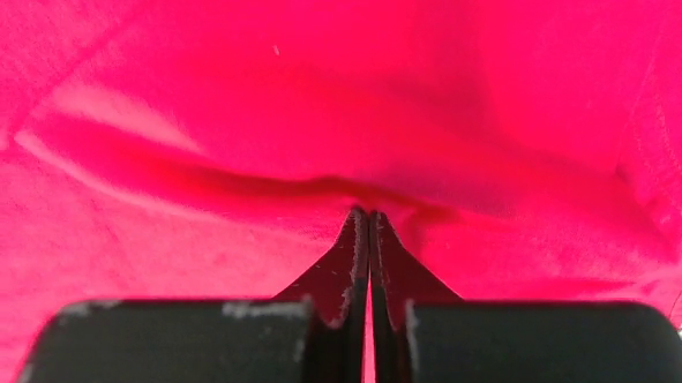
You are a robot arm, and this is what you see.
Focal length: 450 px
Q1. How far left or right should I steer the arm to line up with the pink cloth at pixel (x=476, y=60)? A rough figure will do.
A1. Right: 3 cm

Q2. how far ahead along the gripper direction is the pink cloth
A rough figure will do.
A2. Roughly 3 cm

